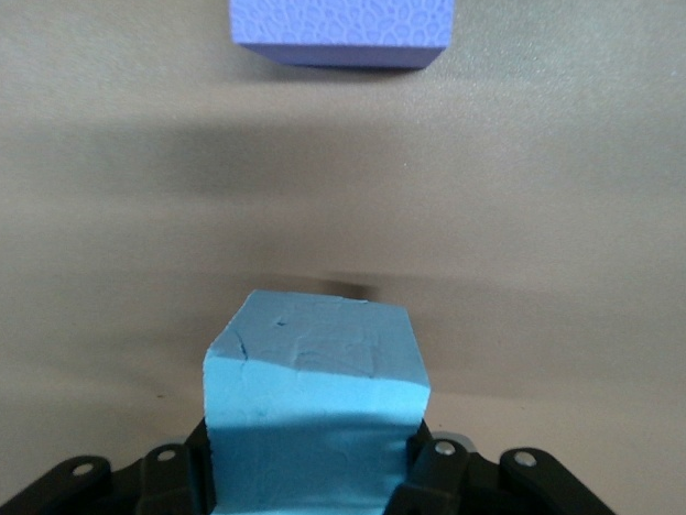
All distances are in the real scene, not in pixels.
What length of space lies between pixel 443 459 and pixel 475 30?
0.495 ft

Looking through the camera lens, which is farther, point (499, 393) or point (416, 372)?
point (499, 393)

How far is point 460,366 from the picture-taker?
0.212m

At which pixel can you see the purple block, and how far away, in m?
(339, 28), 0.111 m

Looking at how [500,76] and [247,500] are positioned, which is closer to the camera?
[247,500]

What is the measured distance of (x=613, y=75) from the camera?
0.533 feet

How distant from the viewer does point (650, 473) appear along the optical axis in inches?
8.82

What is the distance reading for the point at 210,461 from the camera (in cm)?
12.4

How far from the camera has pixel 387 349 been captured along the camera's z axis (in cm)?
13.0

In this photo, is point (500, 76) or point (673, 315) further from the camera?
point (673, 315)

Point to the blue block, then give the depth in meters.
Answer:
(312, 418), 0.116 meters

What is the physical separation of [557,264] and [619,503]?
0.497 ft

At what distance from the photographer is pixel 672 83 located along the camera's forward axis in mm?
162

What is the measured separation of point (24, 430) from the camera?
25.2 centimetres

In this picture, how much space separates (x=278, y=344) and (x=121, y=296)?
0.431 ft

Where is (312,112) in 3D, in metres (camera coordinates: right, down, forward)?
(-0.013, -0.060, 0.177)

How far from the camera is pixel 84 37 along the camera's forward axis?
17.5cm

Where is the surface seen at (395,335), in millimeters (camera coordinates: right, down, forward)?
(18, 26, 141)

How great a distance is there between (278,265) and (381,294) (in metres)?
0.051
